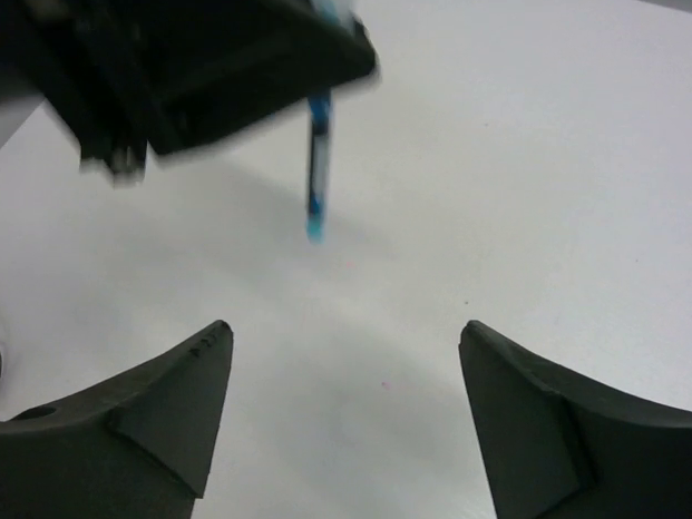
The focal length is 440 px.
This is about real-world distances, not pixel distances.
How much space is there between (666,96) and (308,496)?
44.1 cm

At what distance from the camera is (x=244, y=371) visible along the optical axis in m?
0.376

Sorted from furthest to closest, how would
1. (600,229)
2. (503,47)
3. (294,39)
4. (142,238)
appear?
(142,238) > (503,47) > (600,229) > (294,39)

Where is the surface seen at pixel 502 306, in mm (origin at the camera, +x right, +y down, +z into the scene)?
(122, 37, 341)

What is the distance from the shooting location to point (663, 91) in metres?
0.369

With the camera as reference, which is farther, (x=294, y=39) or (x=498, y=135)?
(x=498, y=135)

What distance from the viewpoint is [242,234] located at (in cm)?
42.5

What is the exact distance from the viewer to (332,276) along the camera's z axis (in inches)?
15.18

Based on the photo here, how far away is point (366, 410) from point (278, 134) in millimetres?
287

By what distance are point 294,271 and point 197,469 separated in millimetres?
287

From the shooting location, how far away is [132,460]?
0.080m

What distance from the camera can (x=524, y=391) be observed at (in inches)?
3.73

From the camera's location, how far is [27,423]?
0.221ft

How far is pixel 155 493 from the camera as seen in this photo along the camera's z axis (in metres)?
0.089

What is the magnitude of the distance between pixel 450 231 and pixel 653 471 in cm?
32.6

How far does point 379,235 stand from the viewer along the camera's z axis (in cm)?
38.8

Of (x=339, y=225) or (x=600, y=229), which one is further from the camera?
(x=339, y=225)

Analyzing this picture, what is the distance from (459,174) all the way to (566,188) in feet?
0.292

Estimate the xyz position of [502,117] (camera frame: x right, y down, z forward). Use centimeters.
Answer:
(14.3, -13.0, 39.9)

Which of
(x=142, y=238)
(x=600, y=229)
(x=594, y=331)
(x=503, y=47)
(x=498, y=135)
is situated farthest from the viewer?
(x=142, y=238)

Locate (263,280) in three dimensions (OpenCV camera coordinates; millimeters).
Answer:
(-75, 19, 402)

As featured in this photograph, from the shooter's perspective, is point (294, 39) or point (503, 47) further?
point (503, 47)

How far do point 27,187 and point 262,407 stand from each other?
408mm
